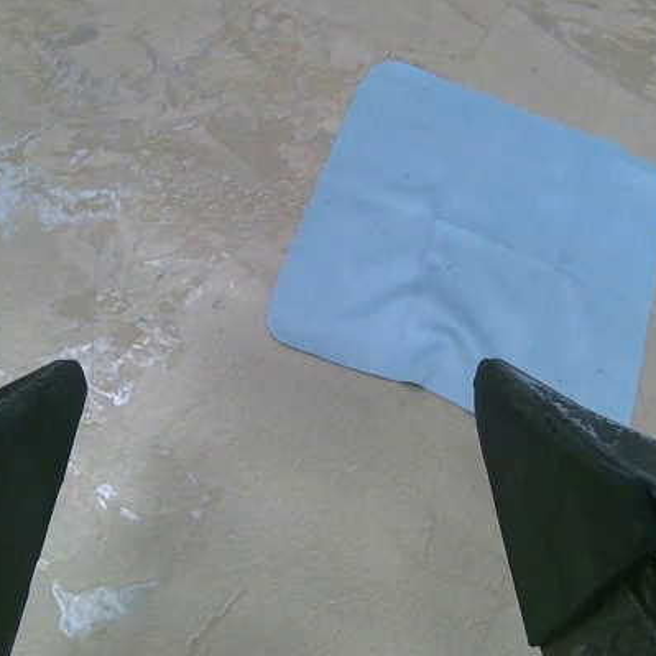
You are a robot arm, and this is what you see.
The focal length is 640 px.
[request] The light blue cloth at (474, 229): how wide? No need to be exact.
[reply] I'd estimate 137 millimeters.
